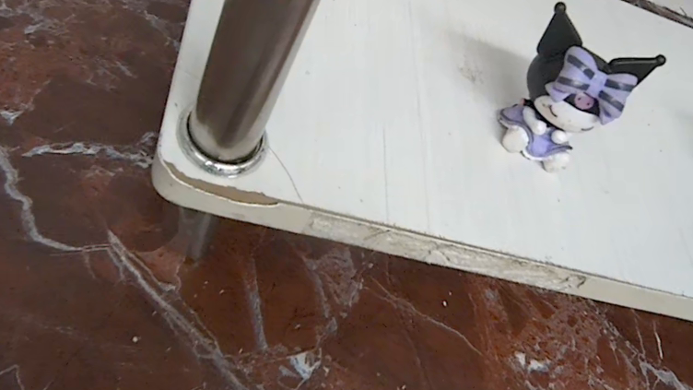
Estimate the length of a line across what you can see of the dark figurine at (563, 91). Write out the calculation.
Physical span ≈ 3.8 cm
Endpoints: (527, 72), (615, 119)
Apparent span = √((615 − 527)² + (119 − 72)²) = 100 px
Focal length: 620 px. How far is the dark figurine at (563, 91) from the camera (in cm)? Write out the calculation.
Depth = focal length × physical span ÷ apparent span = 620 × 3.8 ÷ 100 = 23.6 cm
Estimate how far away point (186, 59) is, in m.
0.229
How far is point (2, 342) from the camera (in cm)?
21.3
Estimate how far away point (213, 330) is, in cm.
24.3
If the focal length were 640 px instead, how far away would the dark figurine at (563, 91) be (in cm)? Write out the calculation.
Depth = focal length × physical span ÷ apparent span = 640 × 3.8 ÷ 100 = 24.3 cm
